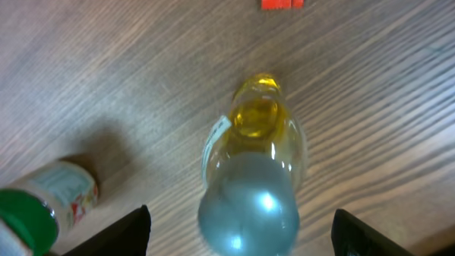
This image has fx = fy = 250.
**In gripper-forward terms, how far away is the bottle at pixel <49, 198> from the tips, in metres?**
Estimated 0.093 metres.

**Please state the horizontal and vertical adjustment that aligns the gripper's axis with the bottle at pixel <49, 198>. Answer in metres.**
You'd move 0.164 metres left and 0.069 metres down.

